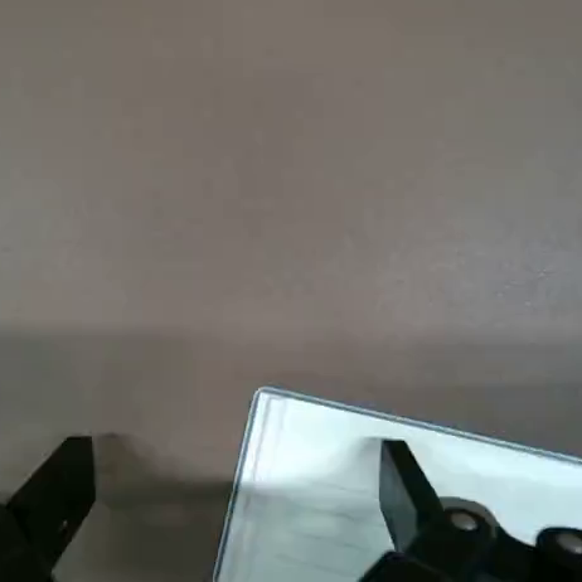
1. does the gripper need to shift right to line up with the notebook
yes
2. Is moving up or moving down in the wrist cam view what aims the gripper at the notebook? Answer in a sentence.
Move the hand down.
